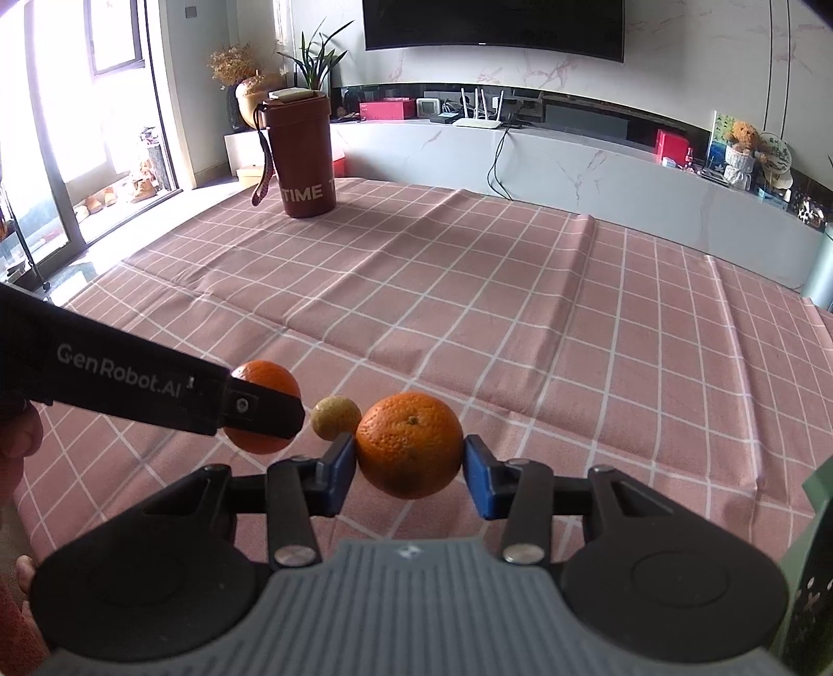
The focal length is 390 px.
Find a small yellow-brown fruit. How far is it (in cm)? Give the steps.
Location: (336, 416)
Opposite edges: (310, 425), (359, 408)
Size in the image = sqrt((359 - 310)^2 + (425 - 408)^2) = 52 px
Physical size: about 2.8 cm
Distance = focal length * physical size / size in the image = 390 * 2.8 / 52 = 21.0 cm
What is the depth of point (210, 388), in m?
0.085
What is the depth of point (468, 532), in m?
0.167
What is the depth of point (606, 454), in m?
0.192
